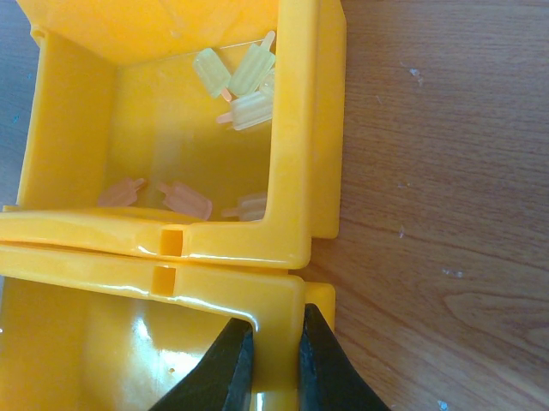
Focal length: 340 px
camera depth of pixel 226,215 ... 16.8cm
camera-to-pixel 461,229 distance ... 12.4cm
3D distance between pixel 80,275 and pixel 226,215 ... 8.1cm
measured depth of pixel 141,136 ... 19.8cm
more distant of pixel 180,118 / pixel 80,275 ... Pixel 180,118
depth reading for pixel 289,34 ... 8.4cm
